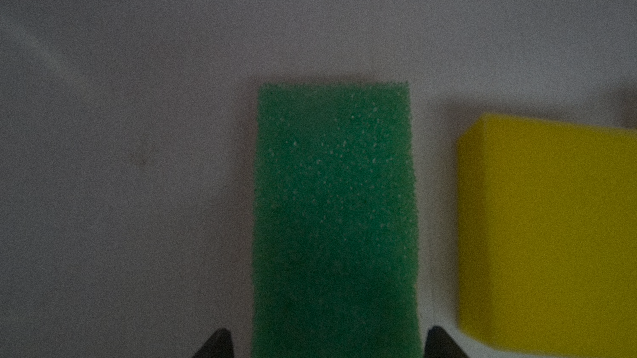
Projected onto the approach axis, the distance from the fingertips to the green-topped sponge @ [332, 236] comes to 3 cm.
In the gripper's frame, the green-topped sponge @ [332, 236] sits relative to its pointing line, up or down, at 2 cm up.
